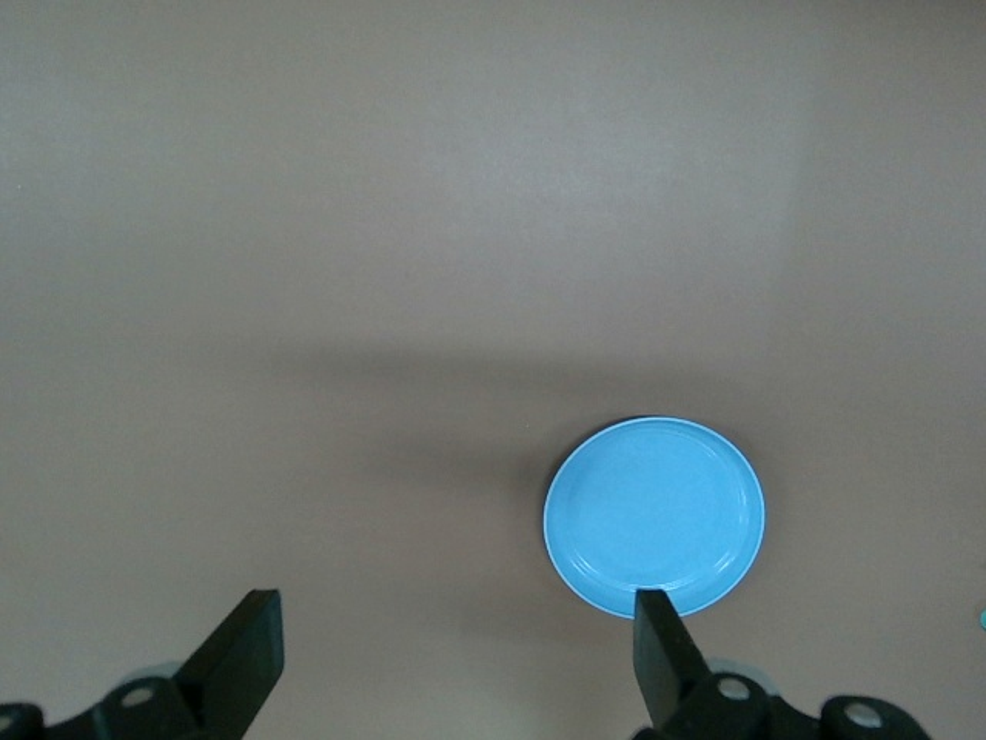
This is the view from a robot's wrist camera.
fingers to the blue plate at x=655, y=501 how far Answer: Roughly 42.1 centimeters.
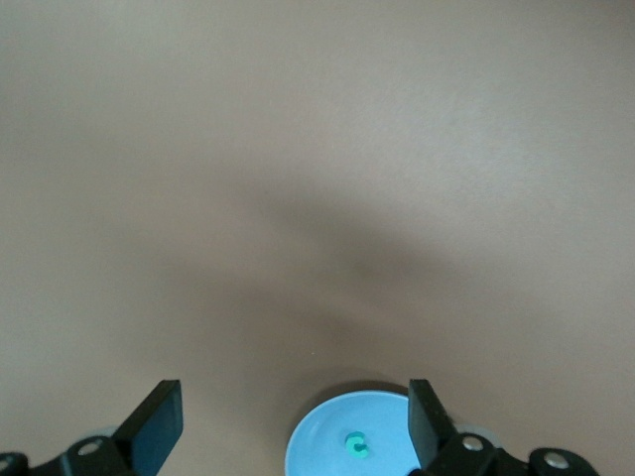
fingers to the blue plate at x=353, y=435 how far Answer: Roughly 27.6 centimeters.
